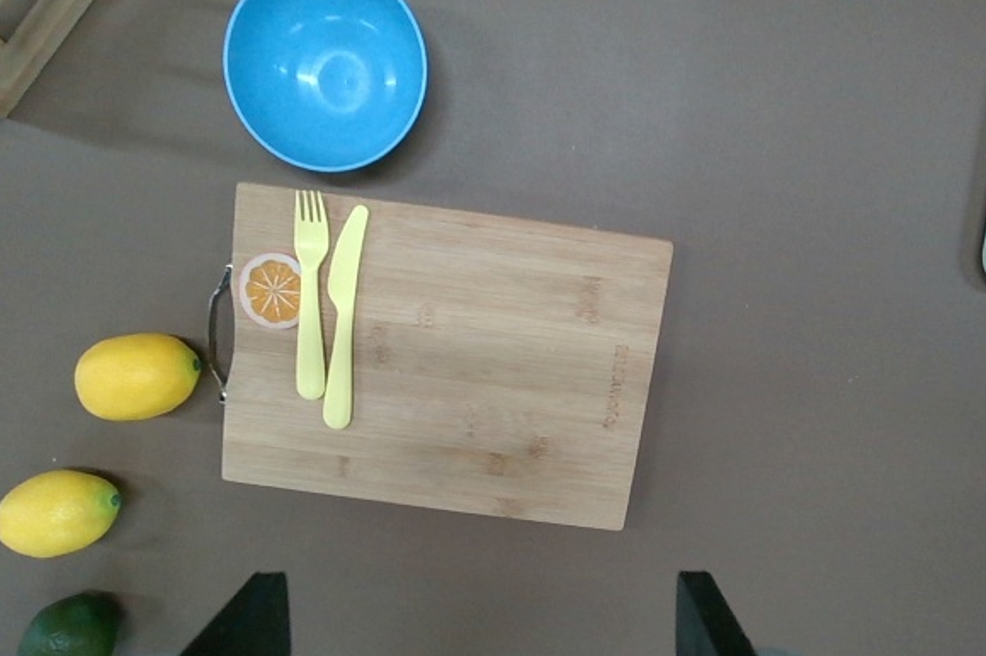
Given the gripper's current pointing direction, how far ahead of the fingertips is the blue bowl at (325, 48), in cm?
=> 32.8
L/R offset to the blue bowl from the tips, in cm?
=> left 13.4
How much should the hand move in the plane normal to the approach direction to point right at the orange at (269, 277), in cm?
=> left 18.4; up 7.7
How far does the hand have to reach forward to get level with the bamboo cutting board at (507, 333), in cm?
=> 34.7
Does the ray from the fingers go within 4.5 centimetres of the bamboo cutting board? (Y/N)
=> Y.
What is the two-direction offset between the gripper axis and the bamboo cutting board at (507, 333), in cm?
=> left 0.4; up 3.4
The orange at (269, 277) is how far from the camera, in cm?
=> 49.6
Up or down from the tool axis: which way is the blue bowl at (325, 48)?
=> up
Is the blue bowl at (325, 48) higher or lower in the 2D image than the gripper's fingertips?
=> Higher.
